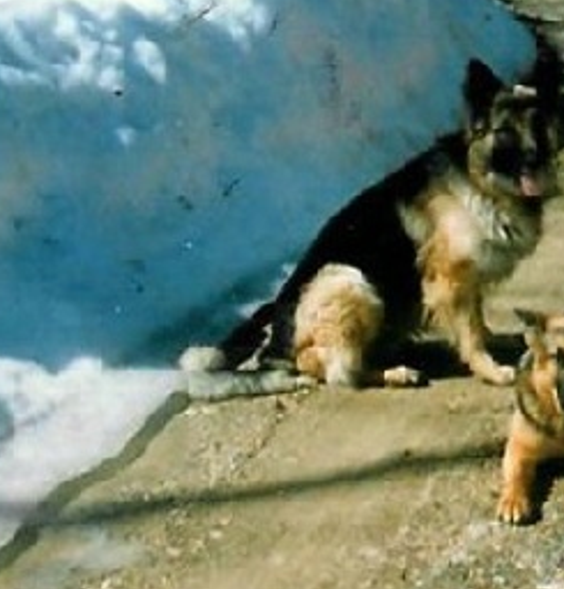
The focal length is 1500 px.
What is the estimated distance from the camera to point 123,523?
5004mm

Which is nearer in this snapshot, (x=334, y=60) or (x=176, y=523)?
(x=176, y=523)

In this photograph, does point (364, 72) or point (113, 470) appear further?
point (364, 72)

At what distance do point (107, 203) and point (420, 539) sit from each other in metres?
2.82

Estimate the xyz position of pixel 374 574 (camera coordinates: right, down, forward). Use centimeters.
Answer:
(28, 84, 460)

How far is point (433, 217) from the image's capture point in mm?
6087

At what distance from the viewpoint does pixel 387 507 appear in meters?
4.99

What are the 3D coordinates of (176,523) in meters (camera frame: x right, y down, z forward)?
(-0.34, 0.74, 5.00)

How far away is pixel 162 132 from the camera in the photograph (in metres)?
7.49

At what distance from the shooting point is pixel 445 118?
928 cm

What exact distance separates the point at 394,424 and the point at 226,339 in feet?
3.35

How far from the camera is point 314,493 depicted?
5.12 meters

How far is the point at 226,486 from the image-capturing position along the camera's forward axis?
5211 millimetres

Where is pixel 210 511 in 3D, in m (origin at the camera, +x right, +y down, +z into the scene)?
(-0.23, 0.72, 5.07)

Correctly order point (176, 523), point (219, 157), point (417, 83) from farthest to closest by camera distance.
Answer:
point (417, 83) → point (219, 157) → point (176, 523)

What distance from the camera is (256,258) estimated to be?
7.06m

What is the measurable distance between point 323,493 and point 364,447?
0.35 meters

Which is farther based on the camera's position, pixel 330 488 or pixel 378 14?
pixel 378 14

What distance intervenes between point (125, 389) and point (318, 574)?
148 cm

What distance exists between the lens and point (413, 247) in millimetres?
6079

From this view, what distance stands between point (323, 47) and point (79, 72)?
186 centimetres

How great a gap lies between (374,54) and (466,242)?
3.48 meters

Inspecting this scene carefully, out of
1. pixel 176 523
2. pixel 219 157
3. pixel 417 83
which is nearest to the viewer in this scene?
pixel 176 523
